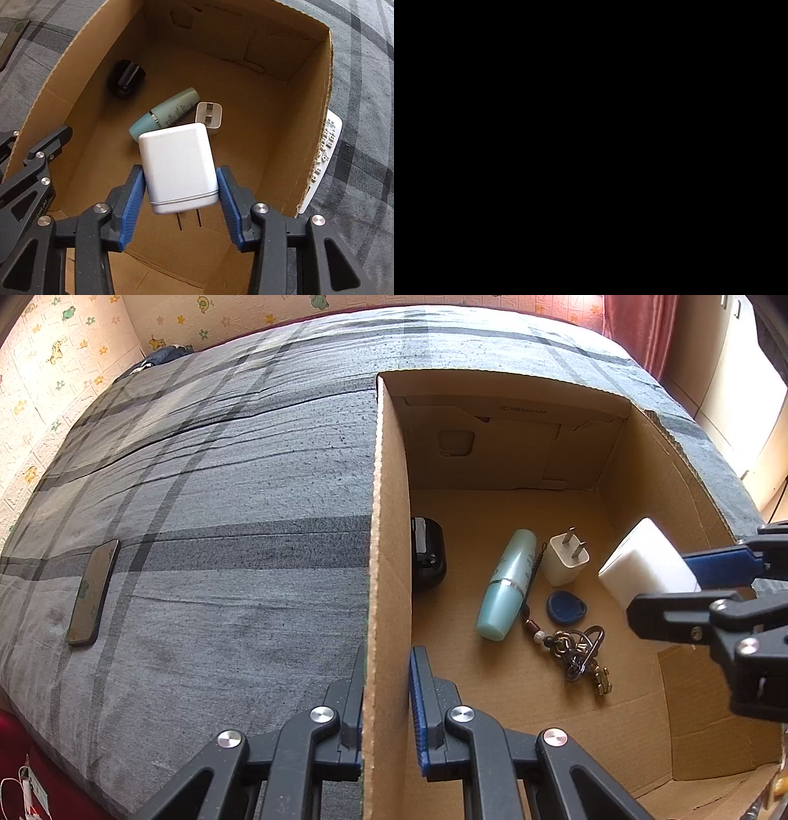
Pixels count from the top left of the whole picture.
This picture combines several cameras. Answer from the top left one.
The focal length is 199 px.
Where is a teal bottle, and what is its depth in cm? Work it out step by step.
Pixel: (166, 111)
Edge pixels: (131, 136), (198, 94)
Size in the image = sqrt((198 - 131)^2 + (136 - 94)^2) = 79 px
Actual size ≈ 8.7 cm
Distance = focal length * actual size / size in the image = 199 * 8.7 / 79 = 21.9 cm
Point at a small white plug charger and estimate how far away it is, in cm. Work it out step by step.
Pixel: (209, 116)
Edge pixels: (195, 115), (221, 119)
Size in the image = sqrt((221 - 195)^2 + (119 - 115)^2) = 26 px
Actual size ≈ 2.7 cm
Distance = focal length * actual size / size in the image = 199 * 2.7 / 26 = 20.7 cm
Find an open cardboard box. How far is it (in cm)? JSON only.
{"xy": [62, 76], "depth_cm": 15.3}
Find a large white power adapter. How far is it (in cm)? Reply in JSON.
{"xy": [179, 166], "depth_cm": 10.6}
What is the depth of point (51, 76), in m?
0.142
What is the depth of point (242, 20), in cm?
17.9
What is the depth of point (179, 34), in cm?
24.6
